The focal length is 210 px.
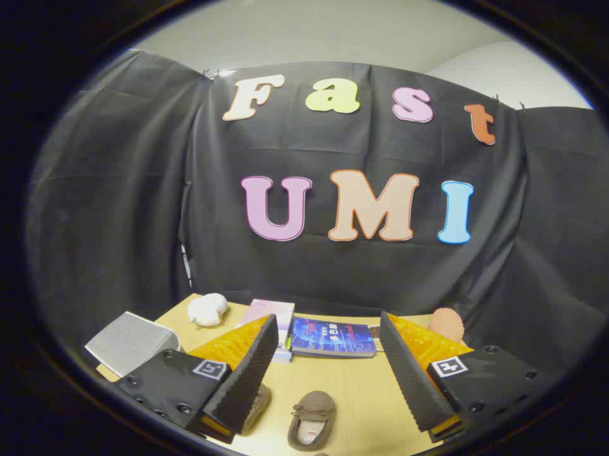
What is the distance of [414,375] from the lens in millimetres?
59

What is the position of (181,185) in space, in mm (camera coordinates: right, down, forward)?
(-614, -243, 877)

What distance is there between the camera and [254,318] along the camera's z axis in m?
0.592

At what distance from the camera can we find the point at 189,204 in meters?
0.907

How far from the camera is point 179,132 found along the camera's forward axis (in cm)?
76.7

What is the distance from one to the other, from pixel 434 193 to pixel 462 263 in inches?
15.99

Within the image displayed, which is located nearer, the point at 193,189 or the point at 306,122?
the point at 306,122

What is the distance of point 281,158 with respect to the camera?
0.798 m

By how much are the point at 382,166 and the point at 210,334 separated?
38.06 inches

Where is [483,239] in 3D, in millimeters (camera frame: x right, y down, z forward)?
(816, 50, 700)

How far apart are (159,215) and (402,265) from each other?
1136mm

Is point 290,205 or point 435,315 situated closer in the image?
point 435,315

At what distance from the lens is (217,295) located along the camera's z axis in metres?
0.745

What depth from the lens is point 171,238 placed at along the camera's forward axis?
877 mm

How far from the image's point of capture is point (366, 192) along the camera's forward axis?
0.778m

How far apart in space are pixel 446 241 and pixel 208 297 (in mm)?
1032

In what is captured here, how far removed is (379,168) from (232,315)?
2.950 ft

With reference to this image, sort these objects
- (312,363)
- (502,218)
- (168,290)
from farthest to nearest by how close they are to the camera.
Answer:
(168,290) > (502,218) > (312,363)

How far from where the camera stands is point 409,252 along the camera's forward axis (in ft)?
2.612

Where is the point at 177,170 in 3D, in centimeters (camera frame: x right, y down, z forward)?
(-62.2, -31.8, 83.8)

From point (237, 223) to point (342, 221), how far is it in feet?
1.481

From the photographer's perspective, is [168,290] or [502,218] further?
[168,290]

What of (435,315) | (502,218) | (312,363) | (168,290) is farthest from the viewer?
(168,290)
